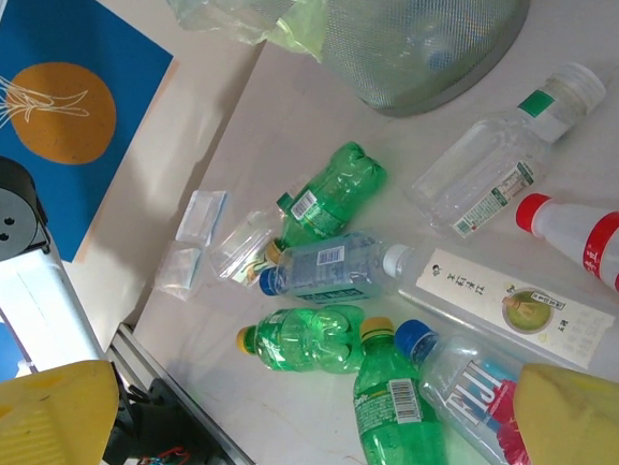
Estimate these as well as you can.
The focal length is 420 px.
<question>If you measured from the camera, how much farther would the surface at (10, 68) be than the surface at (422, 233)?
(1) 141mm
(2) 539mm
(3) 345mm
(4) 221mm</question>
<answer>(4) 221mm</answer>
<question>How far away from the viewer does the bluish label located at (328, 266) sit?
(1) 394mm
(2) 225mm
(3) 691mm
(4) 128mm</question>
<answer>(1) 394mm</answer>
<question>What's the distance from my viewpoint to the surface at (59, 463)?
(1) 76mm
(2) 42mm</question>
<answer>(1) 76mm</answer>
